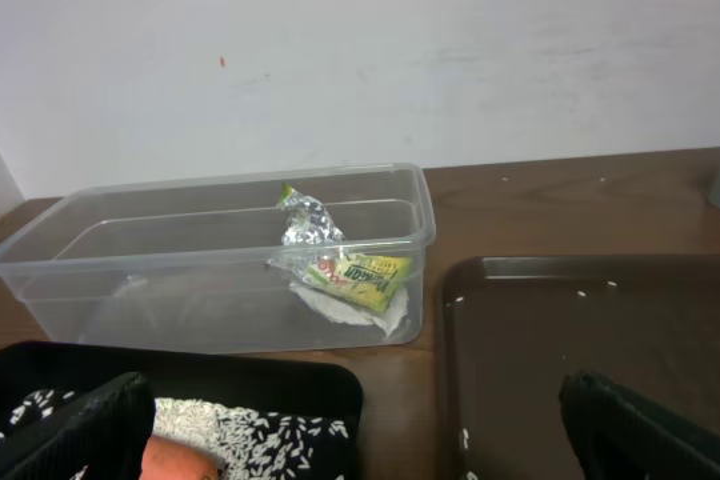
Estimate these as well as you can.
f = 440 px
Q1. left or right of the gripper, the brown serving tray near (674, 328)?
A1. right

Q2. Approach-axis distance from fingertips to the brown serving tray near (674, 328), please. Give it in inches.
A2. approximately 7.2in

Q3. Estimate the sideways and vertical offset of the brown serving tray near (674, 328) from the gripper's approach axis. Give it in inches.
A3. right 9.1in and down 4.9in

